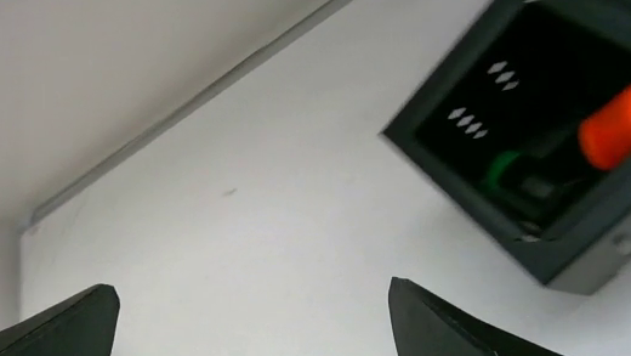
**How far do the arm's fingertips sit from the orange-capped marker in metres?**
I estimate 0.169 m.

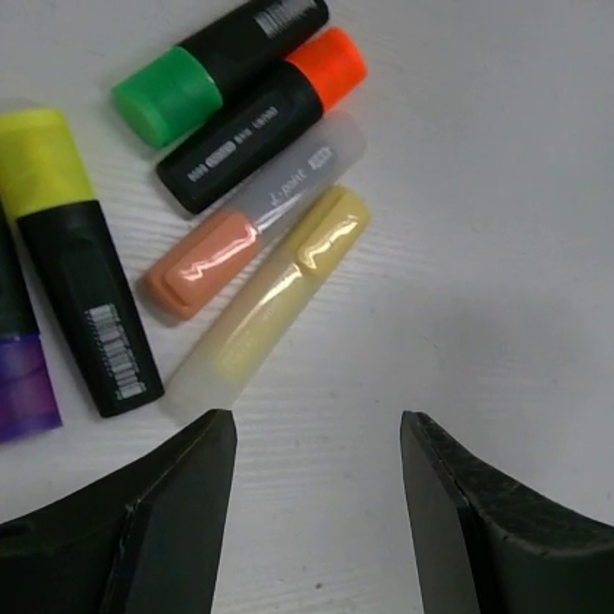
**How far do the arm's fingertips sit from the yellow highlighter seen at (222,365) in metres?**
I estimate 0.077 m.

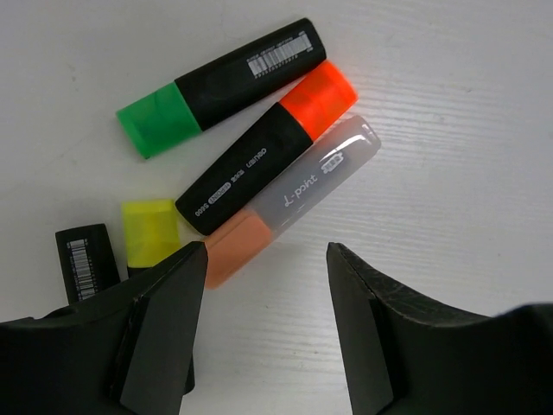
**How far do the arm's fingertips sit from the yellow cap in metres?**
I estimate 0.059 m.

